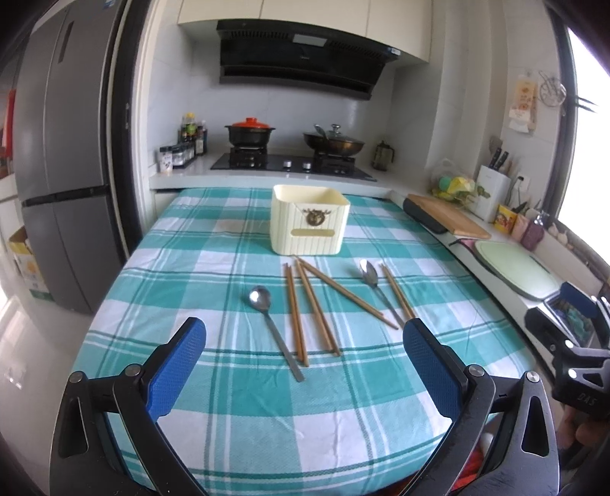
Roughly how much farther back than the checked tablecloth seen at (236, 404) is the point at (206, 161)? -> 804 millimetres
What's farther from the viewpoint: the point at (410, 171) or the cream holder seen at (309, 219)? -> The point at (410, 171)
Which one is farther, camera-wise: the point at (477, 372) or the point at (335, 134)? -> The point at (335, 134)
Please determine how far apart the cream holder seen at (309, 219) and the checked tablecloth seen at (236, 404) are. -> 367 millimetres
what is distance of the point at (194, 163) to the camera -> 984 millimetres
Can you tell how far the point at (268, 440) is from the camera? -> 198 millimetres
what's the real distance the point at (194, 163) to the point at (477, 372) -> 1189 millimetres
depth from camera for the point at (261, 135) -> 1001 millimetres
